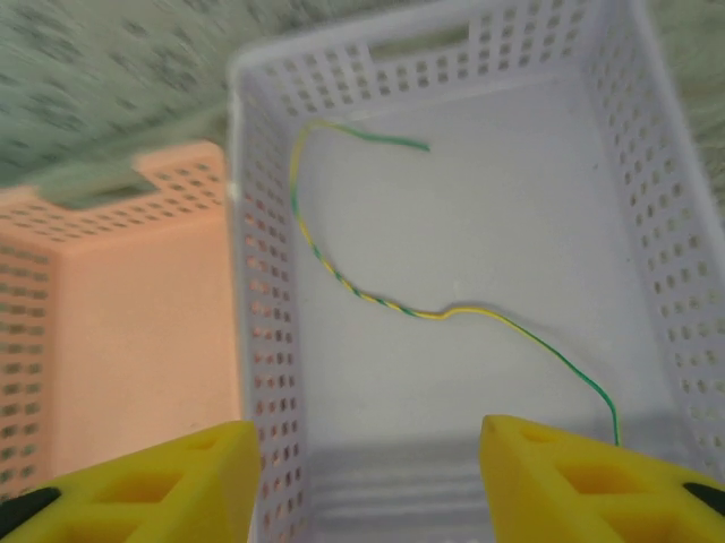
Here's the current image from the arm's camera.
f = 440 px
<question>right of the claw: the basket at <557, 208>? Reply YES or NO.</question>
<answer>YES</answer>
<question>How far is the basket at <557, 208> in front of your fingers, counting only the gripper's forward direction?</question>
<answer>about 22.9 cm</answer>
